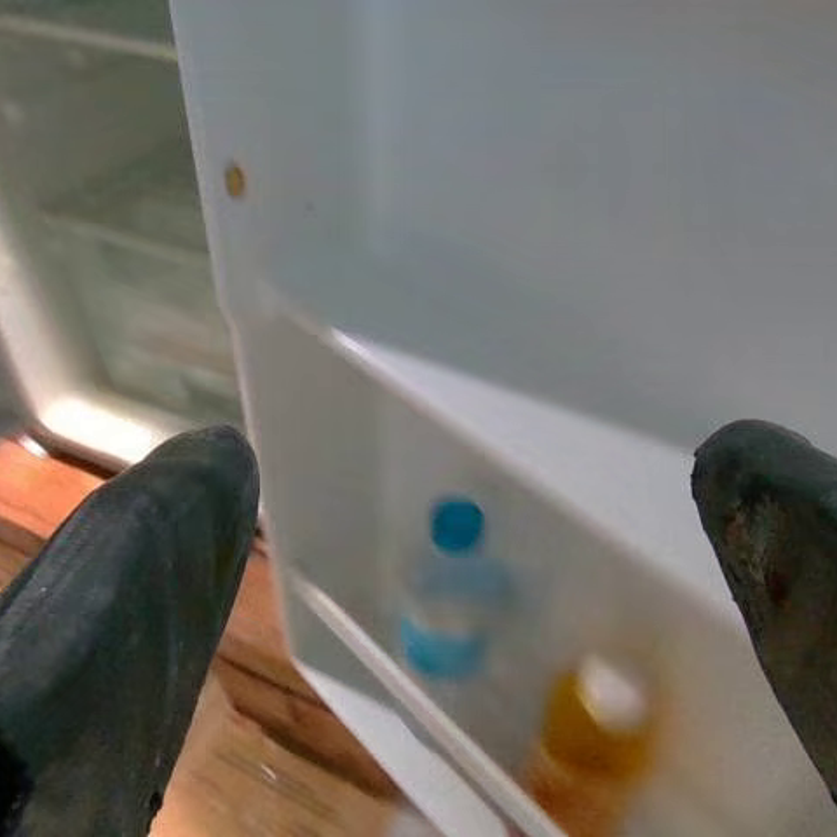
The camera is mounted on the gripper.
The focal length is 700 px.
**Question:** the depth at the blue cap?
a. 0.207 metres
b. 0.359 metres
**Answer:** b.

**Question:** Check whether the width of the blue cap is under 0.01 metres.
a. Yes
b. No
**Answer:** b.

**Question:** Find the depth of the orange juice bottle.
a. 0.330 metres
b. 0.061 metres
c. 0.188 metres
d. 0.107 metres
**Answer:** a.

